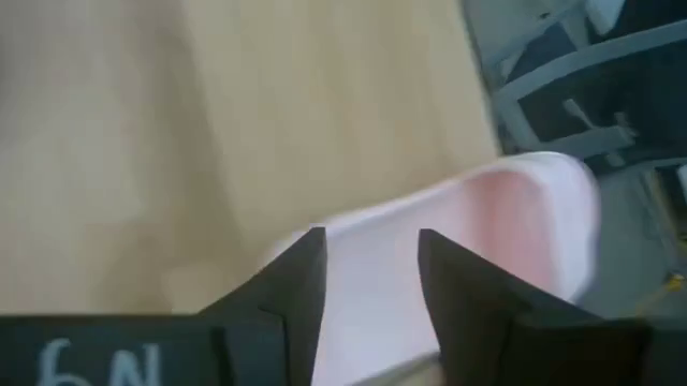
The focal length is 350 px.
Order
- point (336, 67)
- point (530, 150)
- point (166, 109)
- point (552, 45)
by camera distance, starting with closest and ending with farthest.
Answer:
point (166, 109) < point (336, 67) < point (552, 45) < point (530, 150)

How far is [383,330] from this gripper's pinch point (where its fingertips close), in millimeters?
234

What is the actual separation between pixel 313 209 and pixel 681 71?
38.03 inches

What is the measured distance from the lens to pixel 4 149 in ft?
0.816

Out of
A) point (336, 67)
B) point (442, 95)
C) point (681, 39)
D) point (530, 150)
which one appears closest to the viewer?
point (336, 67)

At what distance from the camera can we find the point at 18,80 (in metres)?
0.257

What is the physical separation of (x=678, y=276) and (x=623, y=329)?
333.5 cm

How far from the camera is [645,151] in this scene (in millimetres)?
997

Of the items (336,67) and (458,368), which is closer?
(458,368)

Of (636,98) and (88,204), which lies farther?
(636,98)

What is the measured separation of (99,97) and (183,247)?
0.458 ft

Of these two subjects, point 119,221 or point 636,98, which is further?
point 636,98

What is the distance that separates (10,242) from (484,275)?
31.9 centimetres

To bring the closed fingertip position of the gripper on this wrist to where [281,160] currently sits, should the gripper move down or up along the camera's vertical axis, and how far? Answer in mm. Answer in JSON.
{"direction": "up", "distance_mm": 47}

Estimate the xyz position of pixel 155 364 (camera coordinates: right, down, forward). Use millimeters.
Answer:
(-19, 17, 34)

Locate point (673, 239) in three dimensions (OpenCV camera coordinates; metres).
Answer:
(2.324, 0.350, 2.398)

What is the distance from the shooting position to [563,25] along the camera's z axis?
985 millimetres

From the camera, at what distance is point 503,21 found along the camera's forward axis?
1862 millimetres

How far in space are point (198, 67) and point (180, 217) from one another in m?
0.137

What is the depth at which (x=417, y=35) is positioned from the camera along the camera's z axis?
427 mm

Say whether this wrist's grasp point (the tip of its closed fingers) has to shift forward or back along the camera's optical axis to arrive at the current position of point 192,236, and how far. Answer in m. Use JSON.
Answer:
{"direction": "forward", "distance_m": 0.188}

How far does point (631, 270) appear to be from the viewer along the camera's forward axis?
2140 mm

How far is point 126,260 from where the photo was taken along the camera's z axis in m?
0.275

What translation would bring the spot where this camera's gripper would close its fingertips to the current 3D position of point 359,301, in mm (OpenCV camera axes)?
(5, 80, 194)

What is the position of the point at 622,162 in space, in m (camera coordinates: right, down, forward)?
(0.869, -0.085, 1.060)

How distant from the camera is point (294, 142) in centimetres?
34.7

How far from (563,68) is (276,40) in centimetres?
91.1
